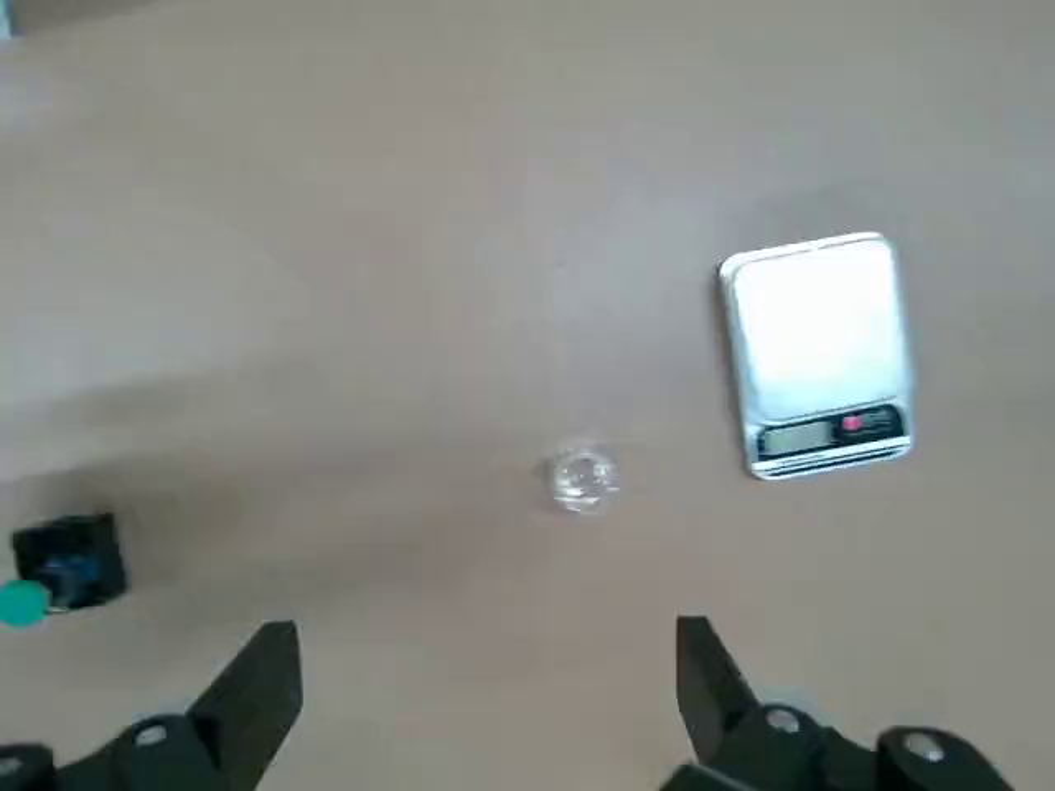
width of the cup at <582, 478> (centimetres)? approximately 6 centimetres
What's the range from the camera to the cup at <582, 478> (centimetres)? approximately 58 centimetres
